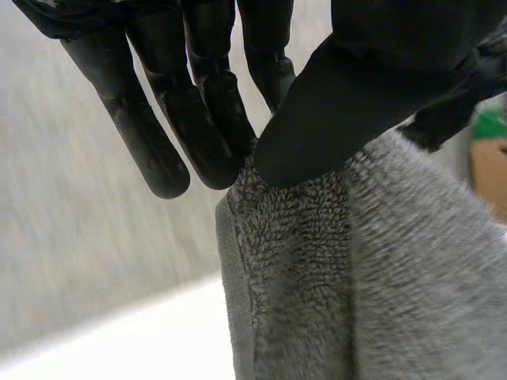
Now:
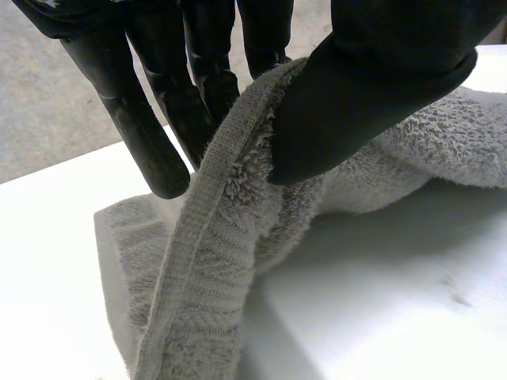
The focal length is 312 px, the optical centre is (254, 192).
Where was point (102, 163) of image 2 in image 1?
[67, 357]
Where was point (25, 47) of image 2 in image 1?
[14, 229]
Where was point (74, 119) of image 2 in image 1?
[48, 298]
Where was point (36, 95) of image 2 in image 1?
[11, 275]
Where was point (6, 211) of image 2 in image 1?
out of view
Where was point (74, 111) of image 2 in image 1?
[50, 289]
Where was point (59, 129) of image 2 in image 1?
[28, 310]
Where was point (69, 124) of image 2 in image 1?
[40, 304]
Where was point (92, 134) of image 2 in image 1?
[64, 313]
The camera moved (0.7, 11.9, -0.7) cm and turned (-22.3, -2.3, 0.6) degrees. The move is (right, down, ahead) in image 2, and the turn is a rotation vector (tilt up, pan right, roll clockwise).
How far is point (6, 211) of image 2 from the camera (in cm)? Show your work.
Match in image 1: out of view, so can't triangulate
Depth ≈ 50.0 cm
